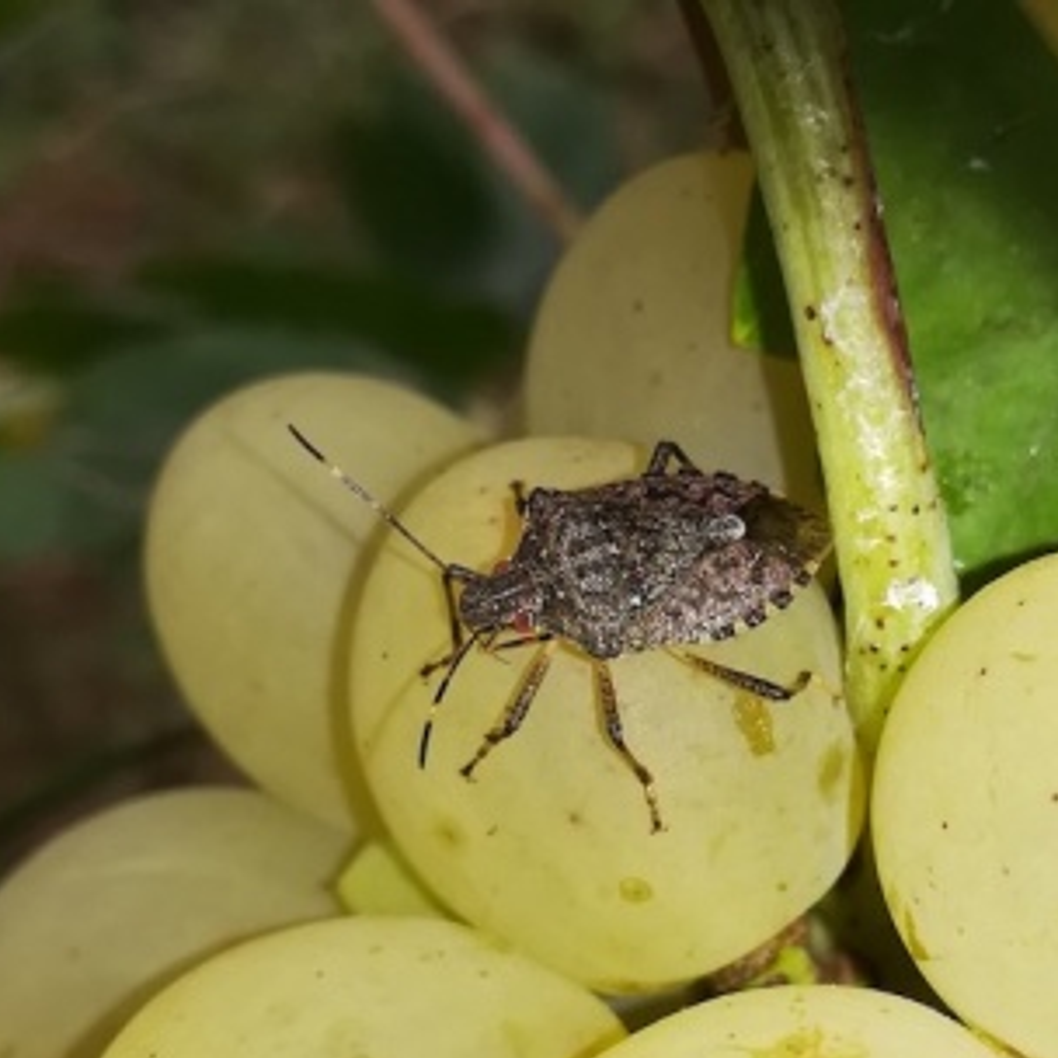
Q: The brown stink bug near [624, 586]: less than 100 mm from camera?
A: no
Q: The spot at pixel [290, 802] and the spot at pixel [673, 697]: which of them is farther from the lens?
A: spot at pixel [290, 802]
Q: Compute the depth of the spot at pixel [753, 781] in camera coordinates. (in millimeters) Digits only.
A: 131
